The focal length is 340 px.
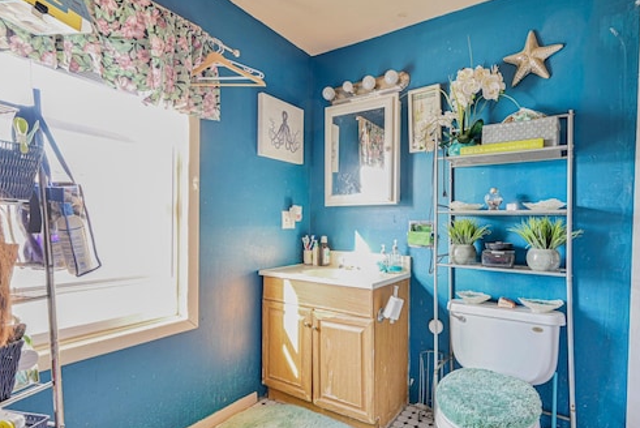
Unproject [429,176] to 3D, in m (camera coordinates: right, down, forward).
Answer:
(0.68, -0.22, 2.02)

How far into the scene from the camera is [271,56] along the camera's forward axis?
2.31 metres

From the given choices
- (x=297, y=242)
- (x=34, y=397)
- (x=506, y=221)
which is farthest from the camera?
(x=297, y=242)

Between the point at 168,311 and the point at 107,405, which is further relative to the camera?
the point at 168,311

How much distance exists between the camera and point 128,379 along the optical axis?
5.30 ft

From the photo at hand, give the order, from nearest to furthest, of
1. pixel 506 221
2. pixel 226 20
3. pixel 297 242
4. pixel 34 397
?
pixel 34 397 → pixel 506 221 → pixel 226 20 → pixel 297 242

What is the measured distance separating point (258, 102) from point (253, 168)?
0.41m

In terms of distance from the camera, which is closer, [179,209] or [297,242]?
[179,209]

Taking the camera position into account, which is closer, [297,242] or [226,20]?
[226,20]

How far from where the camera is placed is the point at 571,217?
1499 millimetres

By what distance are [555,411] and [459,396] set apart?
710 millimetres

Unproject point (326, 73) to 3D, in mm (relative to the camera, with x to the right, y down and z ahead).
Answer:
(67, -1003, 2522)

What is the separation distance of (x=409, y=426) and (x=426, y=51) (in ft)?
7.24

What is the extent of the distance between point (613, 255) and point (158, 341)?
87.3 inches

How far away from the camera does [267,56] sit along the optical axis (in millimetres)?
2285

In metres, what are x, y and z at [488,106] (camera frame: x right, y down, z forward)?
(0.94, -0.59, 1.83)

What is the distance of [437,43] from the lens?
6.62ft

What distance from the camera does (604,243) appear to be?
1458mm

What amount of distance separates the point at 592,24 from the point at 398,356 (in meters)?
1.99

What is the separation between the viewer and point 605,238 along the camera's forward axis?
1454mm

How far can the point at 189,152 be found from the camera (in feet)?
6.14

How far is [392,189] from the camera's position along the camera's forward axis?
6.91 ft

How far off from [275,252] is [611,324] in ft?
6.26
